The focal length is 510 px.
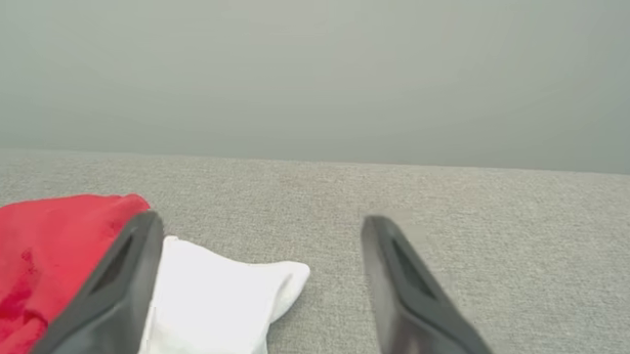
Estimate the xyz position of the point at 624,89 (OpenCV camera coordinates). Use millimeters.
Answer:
(360, -103, 639)

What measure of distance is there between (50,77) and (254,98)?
29.1 centimetres

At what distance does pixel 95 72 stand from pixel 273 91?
0.805 feet

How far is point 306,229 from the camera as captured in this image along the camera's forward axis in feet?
1.132

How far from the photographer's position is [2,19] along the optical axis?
2.034 feet

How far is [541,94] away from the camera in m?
0.646

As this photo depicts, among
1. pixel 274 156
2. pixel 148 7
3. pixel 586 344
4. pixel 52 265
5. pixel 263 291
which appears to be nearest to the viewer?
pixel 52 265

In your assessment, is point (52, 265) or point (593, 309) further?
point (593, 309)

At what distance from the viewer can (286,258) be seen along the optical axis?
31.5 centimetres

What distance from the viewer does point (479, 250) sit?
338 millimetres

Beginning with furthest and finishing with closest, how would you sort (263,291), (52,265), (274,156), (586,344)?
(274,156), (586,344), (263,291), (52,265)

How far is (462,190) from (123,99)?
1.559 feet

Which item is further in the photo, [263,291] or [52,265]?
[263,291]

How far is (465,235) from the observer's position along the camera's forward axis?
13.89 inches

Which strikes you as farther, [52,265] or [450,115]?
[450,115]

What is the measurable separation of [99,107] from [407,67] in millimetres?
419

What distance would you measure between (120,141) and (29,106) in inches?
5.66

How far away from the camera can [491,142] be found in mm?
681

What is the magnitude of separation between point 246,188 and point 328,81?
291 millimetres

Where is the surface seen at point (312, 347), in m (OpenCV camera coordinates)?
(-0.001, 0.086, 0.254)

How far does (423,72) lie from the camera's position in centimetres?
63.7

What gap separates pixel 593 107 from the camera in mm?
652

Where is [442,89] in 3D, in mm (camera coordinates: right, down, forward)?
(154, -108, 647)
